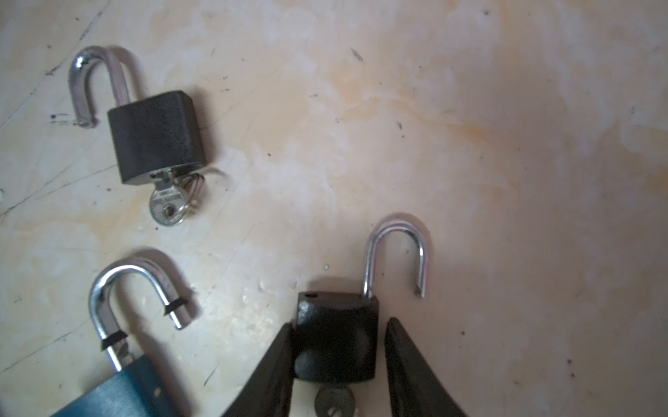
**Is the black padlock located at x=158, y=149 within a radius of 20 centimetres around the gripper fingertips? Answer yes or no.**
Yes.

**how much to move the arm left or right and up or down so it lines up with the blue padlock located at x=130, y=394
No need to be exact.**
That's 8 centimetres left and 1 centimetre down.

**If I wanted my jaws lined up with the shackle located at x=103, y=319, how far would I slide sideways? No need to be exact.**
Approximately 9 centimetres left.

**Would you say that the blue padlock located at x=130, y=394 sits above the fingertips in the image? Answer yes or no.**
No.

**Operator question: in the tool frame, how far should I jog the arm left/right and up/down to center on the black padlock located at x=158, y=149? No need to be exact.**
The gripper should go 7 centimetres left and 6 centimetres up.

